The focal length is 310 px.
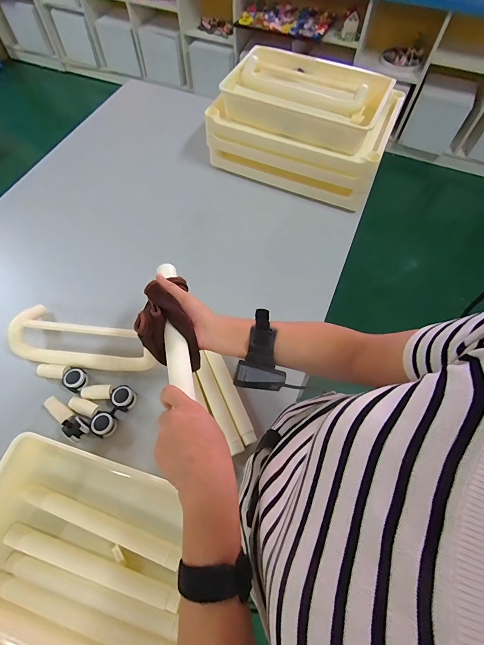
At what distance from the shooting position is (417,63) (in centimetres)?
193.2

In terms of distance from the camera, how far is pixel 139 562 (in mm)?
513

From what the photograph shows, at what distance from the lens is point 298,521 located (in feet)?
0.764

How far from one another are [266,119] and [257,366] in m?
0.698

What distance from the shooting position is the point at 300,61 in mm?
858

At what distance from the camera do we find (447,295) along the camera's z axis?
203.4 cm

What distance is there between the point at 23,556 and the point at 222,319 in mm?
510

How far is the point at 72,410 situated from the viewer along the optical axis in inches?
24.51

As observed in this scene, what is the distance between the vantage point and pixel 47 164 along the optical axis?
0.752 m

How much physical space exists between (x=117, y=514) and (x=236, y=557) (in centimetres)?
36.9

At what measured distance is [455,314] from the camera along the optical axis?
6.658ft

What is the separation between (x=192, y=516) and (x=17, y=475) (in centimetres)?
46.5

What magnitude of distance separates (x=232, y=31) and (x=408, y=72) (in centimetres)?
112.0

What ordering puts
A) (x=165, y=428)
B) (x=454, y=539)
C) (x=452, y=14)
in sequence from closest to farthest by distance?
(x=454, y=539), (x=165, y=428), (x=452, y=14)

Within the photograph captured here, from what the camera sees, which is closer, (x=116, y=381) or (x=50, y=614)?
(x=50, y=614)

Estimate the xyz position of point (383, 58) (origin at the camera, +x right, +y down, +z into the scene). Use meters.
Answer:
(0.867, -1.614, 1.919)

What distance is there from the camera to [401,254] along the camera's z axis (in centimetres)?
205.2

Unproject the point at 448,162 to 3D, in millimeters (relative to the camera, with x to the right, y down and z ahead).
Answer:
(1417, -1100, 2159)

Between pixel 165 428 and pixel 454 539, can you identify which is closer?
pixel 454 539

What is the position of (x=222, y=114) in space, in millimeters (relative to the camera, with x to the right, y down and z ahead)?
(-54, -567, 858)

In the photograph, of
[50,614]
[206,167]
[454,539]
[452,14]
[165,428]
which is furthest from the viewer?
[452,14]

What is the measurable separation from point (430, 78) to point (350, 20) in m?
0.578

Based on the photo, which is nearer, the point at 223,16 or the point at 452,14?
the point at 452,14
